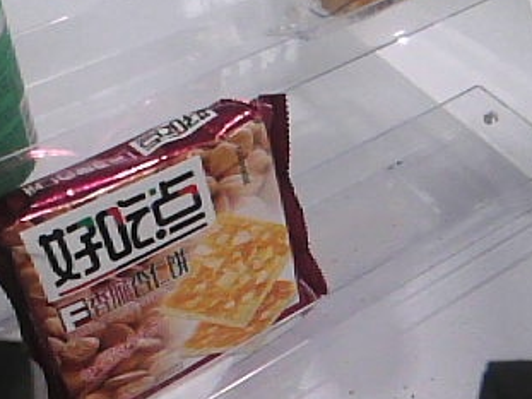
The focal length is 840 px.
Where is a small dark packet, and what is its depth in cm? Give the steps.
Location: (142, 261)
Edge pixels: (21, 324), (296, 200)
Span in the image = √((296 − 21)² + (324 − 200)²) = 302 px
Real span ≈ 13.5 cm
Depth = focal length × real span ÷ span in the image = 840 × 13.5 ÷ 302 = 37.5 cm
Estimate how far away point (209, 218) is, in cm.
36.4
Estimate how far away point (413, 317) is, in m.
0.447
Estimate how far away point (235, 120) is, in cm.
36.1
